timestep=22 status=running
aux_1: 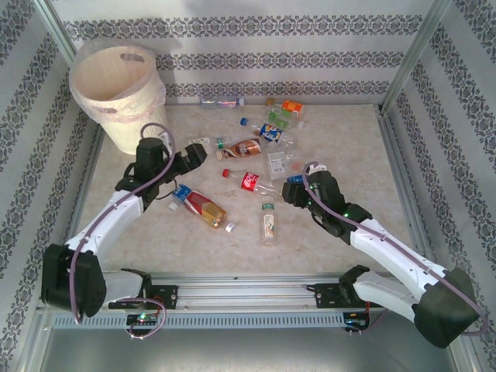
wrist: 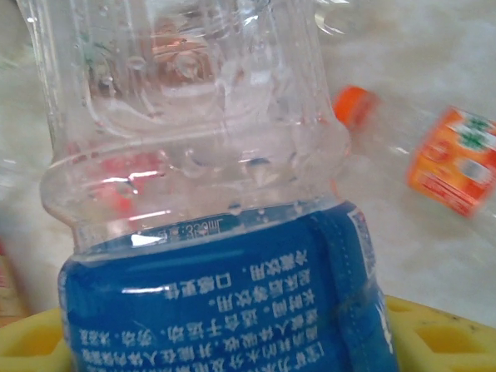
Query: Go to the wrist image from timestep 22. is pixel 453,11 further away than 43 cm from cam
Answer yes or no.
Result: No.
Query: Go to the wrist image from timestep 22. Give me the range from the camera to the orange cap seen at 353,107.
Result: 23.1 cm.
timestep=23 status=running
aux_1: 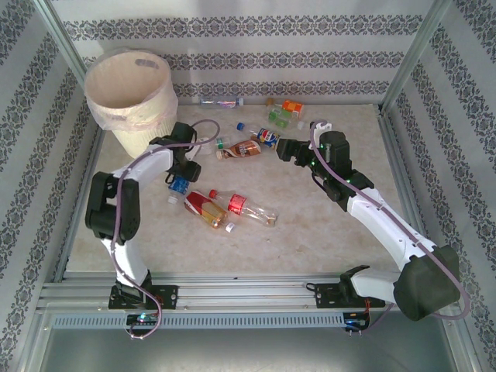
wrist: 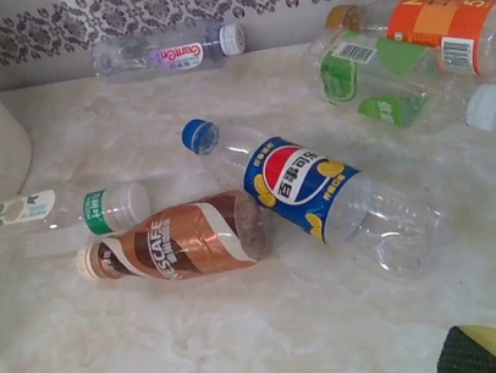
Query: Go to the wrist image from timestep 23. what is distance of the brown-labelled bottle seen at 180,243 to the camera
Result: 35.0 cm.
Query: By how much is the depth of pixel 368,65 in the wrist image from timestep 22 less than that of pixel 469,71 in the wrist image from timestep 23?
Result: 10.2 cm.
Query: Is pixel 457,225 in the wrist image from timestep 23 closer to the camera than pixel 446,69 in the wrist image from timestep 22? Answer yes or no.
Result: No.
